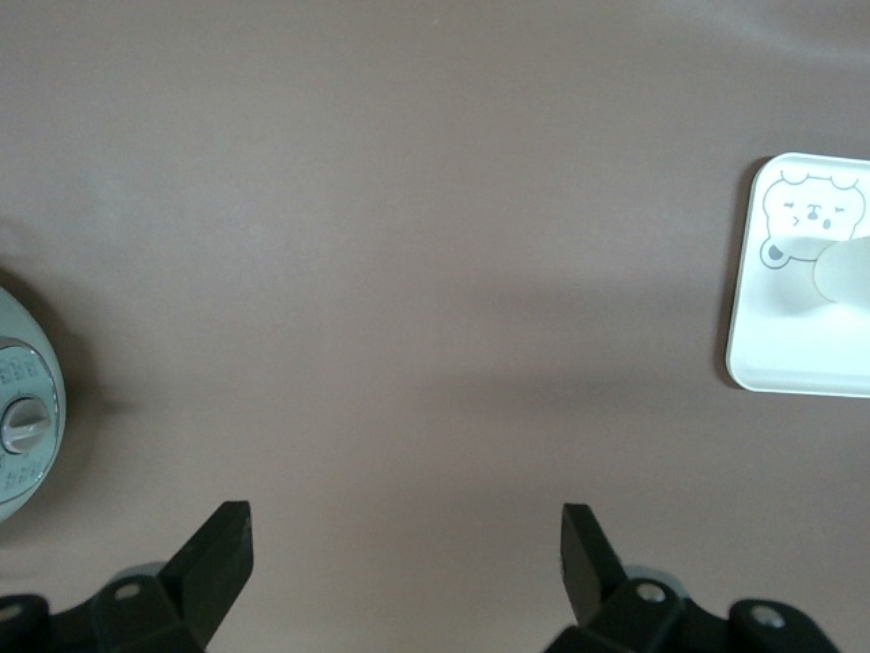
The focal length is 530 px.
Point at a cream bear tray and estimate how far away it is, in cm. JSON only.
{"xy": [798, 339], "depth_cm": 50.6}
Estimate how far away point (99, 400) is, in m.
0.465
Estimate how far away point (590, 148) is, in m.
0.469
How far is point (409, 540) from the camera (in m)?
0.506
